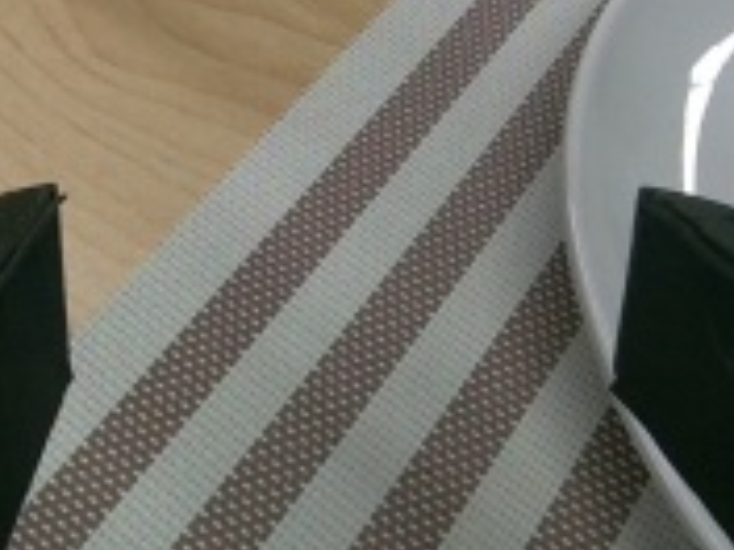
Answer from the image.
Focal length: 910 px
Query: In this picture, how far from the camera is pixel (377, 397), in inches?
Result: Somewhere near 6.4 inches.
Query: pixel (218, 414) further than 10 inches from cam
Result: No.
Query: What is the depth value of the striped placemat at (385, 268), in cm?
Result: Close to 17.4 centimetres.
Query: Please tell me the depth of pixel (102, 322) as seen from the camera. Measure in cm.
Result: 16.2 centimetres.
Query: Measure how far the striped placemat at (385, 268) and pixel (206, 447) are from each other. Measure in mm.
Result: Around 47 millimetres.
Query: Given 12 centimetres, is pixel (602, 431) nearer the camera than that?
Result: No.
